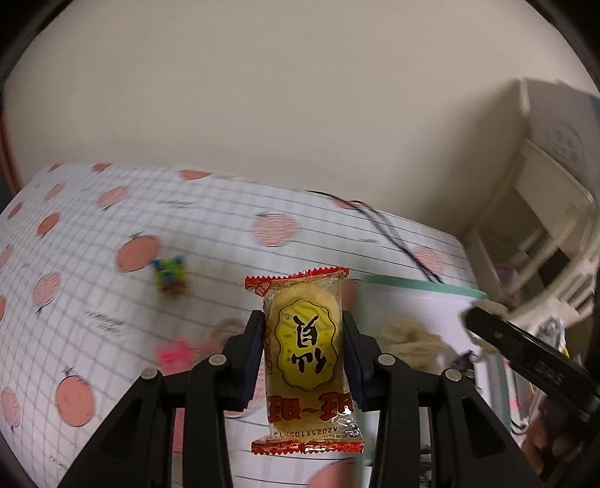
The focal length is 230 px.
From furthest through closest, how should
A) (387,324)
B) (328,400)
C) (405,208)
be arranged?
1. (405,208)
2. (387,324)
3. (328,400)

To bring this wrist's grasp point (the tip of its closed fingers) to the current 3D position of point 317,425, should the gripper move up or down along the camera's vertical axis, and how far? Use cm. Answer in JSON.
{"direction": "down", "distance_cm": 4.2}

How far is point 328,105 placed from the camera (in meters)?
0.34

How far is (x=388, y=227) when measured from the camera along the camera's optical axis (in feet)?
1.24

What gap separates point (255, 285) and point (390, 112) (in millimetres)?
397

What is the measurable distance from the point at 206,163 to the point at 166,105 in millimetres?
170

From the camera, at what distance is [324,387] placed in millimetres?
92

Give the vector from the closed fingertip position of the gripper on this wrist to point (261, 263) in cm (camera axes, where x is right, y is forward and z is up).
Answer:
(-4.6, 15.2, 2.8)

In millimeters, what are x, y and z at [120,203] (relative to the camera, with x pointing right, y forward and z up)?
(-313, 306, 96)

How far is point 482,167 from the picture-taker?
357 millimetres

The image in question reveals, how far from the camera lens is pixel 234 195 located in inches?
14.19

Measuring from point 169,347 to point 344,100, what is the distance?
447 mm

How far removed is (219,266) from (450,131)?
0.47m

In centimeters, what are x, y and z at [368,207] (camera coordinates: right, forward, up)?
(12.7, 40.0, 9.2)

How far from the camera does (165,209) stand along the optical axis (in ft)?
1.03

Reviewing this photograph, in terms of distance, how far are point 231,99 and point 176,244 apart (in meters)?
0.29

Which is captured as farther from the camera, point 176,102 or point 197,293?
point 176,102

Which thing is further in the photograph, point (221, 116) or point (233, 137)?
point (233, 137)

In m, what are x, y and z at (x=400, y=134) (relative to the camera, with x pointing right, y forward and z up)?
(0.193, 0.361, 0.233)

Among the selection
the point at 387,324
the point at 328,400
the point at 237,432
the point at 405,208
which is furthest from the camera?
the point at 405,208

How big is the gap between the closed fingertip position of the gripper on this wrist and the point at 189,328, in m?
0.14

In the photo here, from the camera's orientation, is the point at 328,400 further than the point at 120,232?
No

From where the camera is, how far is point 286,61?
28.8 cm

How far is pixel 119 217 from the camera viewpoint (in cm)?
28.7

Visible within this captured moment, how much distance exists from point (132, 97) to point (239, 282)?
0.50 metres

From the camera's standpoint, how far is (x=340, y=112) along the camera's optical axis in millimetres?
350

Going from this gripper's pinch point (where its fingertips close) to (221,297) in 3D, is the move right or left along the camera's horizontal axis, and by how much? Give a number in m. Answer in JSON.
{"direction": "left", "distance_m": 0.086}
